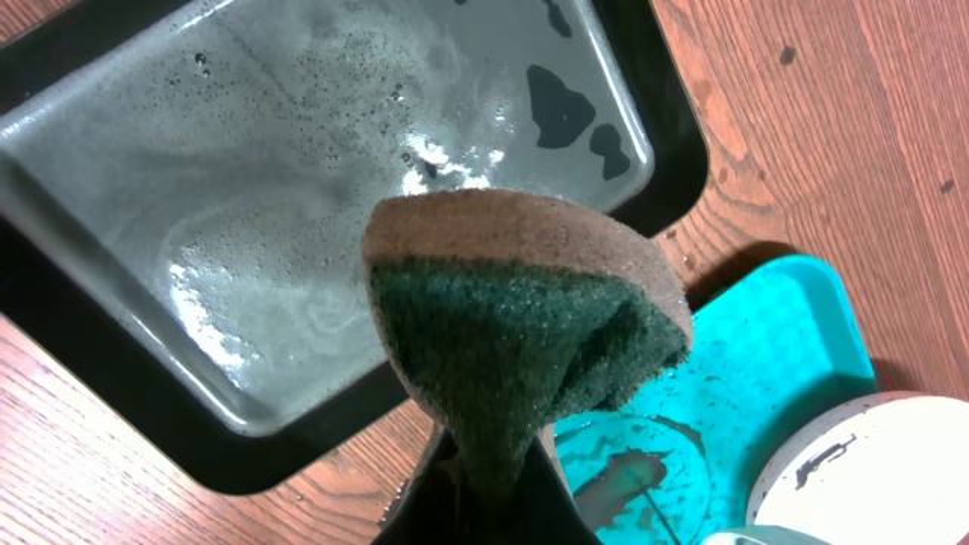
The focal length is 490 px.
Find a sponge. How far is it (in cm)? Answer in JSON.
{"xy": [530, 305], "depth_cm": 6.8}
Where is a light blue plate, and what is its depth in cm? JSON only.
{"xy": [663, 459], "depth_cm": 32.2}
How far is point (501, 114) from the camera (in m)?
0.23
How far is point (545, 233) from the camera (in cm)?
7.3
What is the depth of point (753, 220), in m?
0.29
